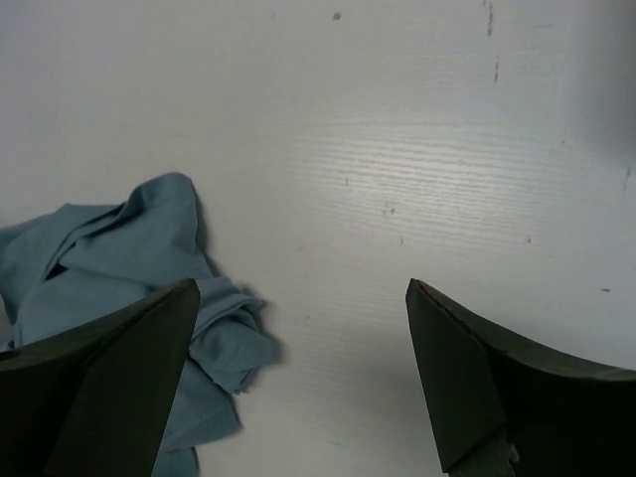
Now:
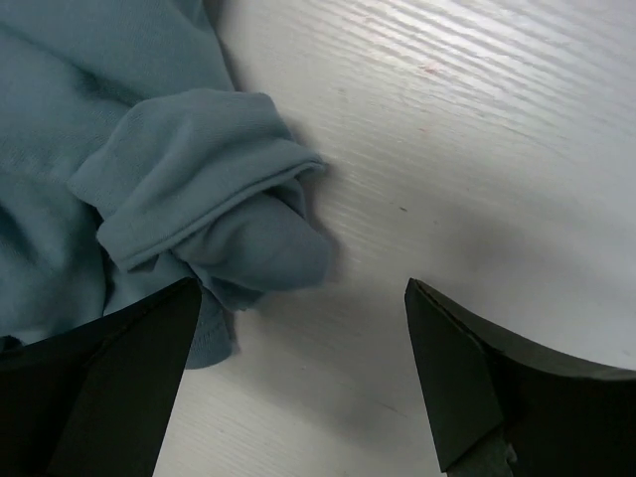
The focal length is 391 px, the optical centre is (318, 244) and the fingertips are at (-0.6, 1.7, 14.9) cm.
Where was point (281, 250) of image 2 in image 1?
[240, 346]
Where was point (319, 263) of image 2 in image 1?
[264, 350]
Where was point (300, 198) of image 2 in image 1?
[250, 319]
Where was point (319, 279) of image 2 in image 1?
[269, 360]
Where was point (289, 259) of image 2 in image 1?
[245, 350]
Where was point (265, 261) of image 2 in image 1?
[233, 353]
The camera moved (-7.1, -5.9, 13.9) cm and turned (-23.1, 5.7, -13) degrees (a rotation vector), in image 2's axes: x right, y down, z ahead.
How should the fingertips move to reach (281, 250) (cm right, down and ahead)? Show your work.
In image 1: (240, 346)
Lens distortion: small
With the camera's turn undone = (240, 346) rotated by (23.1, -5.7, 13) degrees = (196, 162)
Parallax in y = 162 - 250 = -88 px
Pixels from centre = 162 - 244 = -82 px
Depth = (focal length * move down - pixels from centre * move ahead) / parallax = (391 * (-5.9) - (-82) * 13.9) / (-88) = (-2306.9 - (-1139.8)) / (-88) = -1167.1 / (-88) = 13.3 cm
Right of the camera = (x - centre x) * depth / focal length = (281 - 318) * 13.3 / 391 = -1.3 cm
Down from the camera = (y - centre y) * depth / focal length = (250 - 244) * 13.3 / 391 = 0.2 cm
From the fingertips = (right, down, depth) - fingertips = (-1.3, 0.2, 13.3) - (-0.6, 1.7, 14.9) = (-0.7, -1.5, -1.6) cm
If I closed now, would that point be between the fingertips? no
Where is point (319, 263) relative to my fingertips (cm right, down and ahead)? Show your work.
In image 1: (264, 350)
Lens distortion: small
With the camera's turn undone = (264, 350) rotated by (23.1, -5.7, 13) degrees = (220, 172)
Parallax in x = 220 - 319 = -99 px
Pixels from centre = 220 - 318 = -98 px
Depth = (focal length * move right - pixels from centre * move ahead) / parallax = (391 * (-7.1) - (-98) * 13.9) / (-99) = (-2776.1 - (-1362.2)) / (-99) = -1413.9 / (-99) = 14.3 cm
Right of the camera = (x - centre x) * depth / focal length = (319 - 318) * 14.3 / 391 = 0.0 cm
Down from the camera = (y - centre y) * depth / focal length = (263 - 244) * 14.3 / 391 = 0.7 cm
From the fingertips = (right, down, depth) - fingertips = (0.0, 0.7, 14.3) - (-0.6, 1.7, 14.9) = (0.6, -1.0, -0.6) cm
If I closed now, would that point be between the fingertips? maybe
